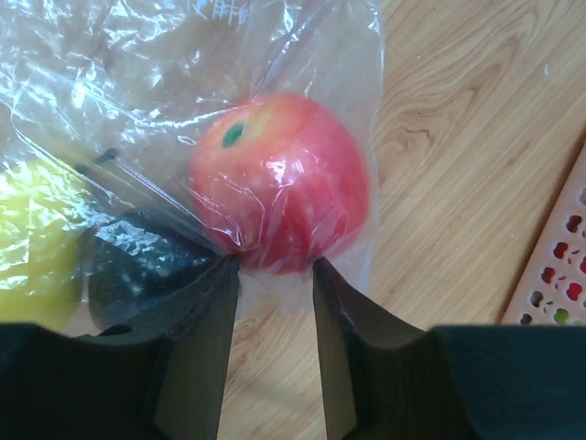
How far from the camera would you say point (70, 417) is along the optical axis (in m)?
0.04

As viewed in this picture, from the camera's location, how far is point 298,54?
185 millimetres

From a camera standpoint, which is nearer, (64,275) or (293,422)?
(64,275)

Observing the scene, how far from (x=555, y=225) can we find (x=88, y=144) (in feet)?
1.06

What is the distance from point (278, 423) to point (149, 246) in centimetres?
20.9

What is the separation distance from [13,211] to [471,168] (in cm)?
26.7

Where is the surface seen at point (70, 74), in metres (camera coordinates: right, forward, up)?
(-0.099, 0.158, 0.064)

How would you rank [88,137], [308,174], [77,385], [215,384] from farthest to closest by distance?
[88,137] > [308,174] > [215,384] > [77,385]

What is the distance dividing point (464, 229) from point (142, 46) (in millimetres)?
244

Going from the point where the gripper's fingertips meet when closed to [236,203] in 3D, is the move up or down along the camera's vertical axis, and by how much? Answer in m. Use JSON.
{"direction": "up", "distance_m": 0.025}

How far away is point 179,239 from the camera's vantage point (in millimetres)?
170

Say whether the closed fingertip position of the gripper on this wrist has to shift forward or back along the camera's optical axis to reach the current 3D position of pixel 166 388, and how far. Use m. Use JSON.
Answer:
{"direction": "back", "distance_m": 0.087}

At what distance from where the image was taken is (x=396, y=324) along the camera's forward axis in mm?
79

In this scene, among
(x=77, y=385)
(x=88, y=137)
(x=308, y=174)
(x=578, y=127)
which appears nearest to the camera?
(x=77, y=385)

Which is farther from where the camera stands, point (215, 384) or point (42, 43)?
point (42, 43)

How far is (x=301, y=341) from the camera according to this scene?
0.26 m

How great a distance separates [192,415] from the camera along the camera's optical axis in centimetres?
8.0

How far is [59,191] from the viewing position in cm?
16.1

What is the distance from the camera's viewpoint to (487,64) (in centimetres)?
22.1

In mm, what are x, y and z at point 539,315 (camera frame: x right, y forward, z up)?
(198, 279, -78)

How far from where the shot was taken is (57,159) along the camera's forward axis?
0.16 meters

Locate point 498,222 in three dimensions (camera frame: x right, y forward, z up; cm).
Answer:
(16.4, 27.8, -0.4)

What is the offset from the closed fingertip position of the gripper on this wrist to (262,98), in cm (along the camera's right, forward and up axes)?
(-0.8, 3.5, 8.1)

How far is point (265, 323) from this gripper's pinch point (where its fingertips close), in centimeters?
11.2

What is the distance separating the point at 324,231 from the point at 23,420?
11.7 centimetres

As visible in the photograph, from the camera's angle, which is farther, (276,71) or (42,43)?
(276,71)
